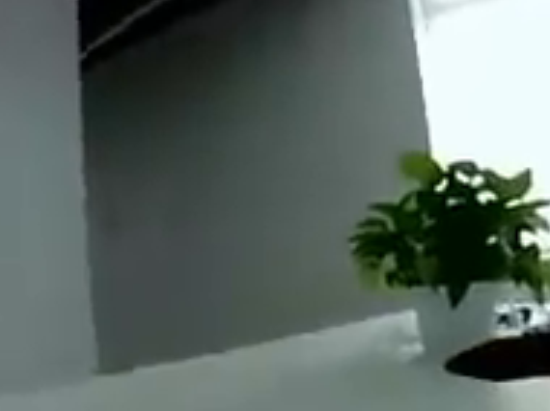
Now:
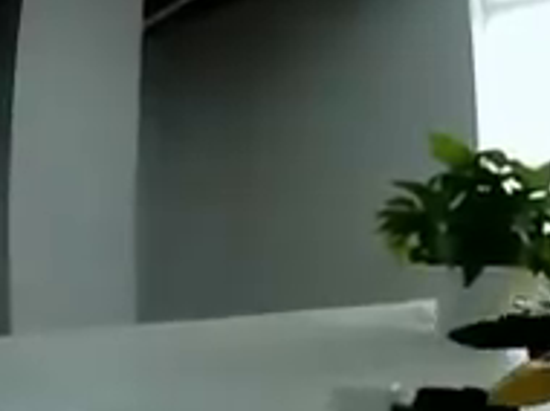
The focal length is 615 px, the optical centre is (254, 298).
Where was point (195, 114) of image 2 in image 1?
[138, 146]
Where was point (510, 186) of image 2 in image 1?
[485, 197]
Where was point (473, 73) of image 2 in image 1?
[420, 79]
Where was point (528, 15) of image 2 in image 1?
[471, 14]
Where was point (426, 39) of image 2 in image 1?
[370, 47]
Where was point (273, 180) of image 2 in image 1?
[225, 204]
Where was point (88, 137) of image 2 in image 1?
[33, 176]
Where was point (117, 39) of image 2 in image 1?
[55, 72]
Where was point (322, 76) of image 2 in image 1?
[266, 94]
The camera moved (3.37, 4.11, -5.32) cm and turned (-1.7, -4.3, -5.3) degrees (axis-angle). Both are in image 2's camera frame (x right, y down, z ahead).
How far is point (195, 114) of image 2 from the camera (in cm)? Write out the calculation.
In image 1: (138, 146)
Lens distortion: too large to triangulate
Depth by eye ≈ 359.3 cm
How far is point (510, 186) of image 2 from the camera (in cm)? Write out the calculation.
In image 1: (485, 197)
Lens distortion: too large to triangulate
Depth by eye ≈ 102.5 cm
